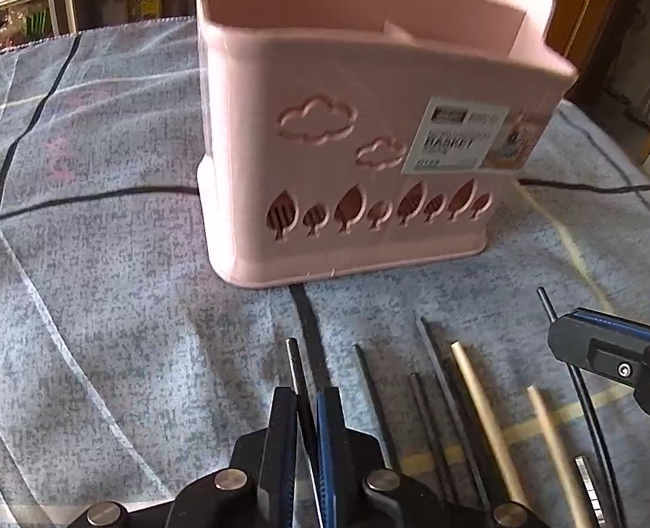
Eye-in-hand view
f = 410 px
**Question:** Depth estimate for the surface at (137,272), please. [m]
**Answer:** 0.168

**Question:** Which is further off, the surface at (426,497) or the pink basket located at (367,159)?
**Answer:** pink basket located at (367,159)

**Question:** Is the surface at (38,104) nearer to the camera than the black chopstick located at (293,360), or the other way round?
**Answer:** black chopstick located at (293,360)

**Question:** Guess how far the surface at (115,13) is from the lens. [m]
**Answer:** 1.043

**Question:** Is the surface at (618,50) set back farther from the camera than the surface at (573,404)? Reply YES or NO.
**Answer:** YES

**Question:** how far apart the black chopstick located at (293,360) and the pink basket located at (367,159)
[m]
**Answer:** 0.079

**Question:** Depth of the surface at (539,101) from the viewer? [m]
**Answer:** 0.139

